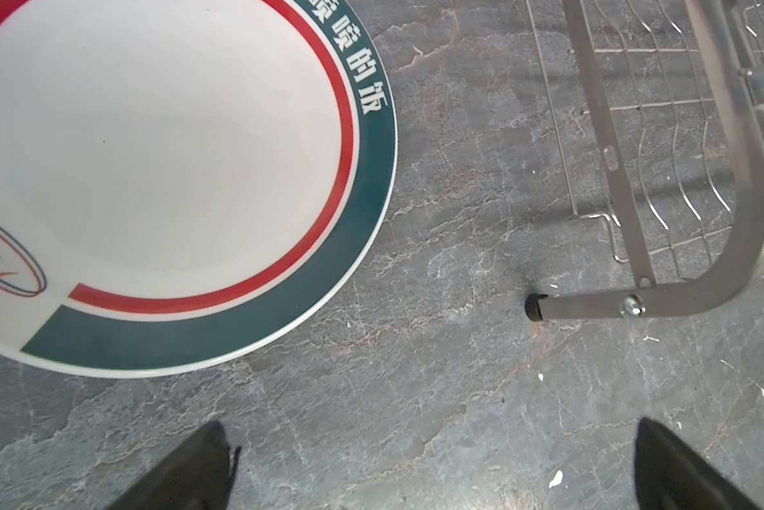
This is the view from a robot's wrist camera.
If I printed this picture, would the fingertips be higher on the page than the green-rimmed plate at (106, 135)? No.
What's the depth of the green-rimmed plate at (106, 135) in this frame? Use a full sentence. Measured from the camera, the green-rimmed plate is 19.1 cm away.
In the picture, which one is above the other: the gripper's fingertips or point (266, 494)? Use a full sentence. The gripper's fingertips appear above point (266, 494) in the picture.
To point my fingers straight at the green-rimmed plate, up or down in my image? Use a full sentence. To face the green-rimmed plate head-on, the arm should shift in its camera frame up.
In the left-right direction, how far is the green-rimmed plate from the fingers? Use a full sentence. The sideways correction needed to align the end effector with the green-rimmed plate is 14.3 cm left.
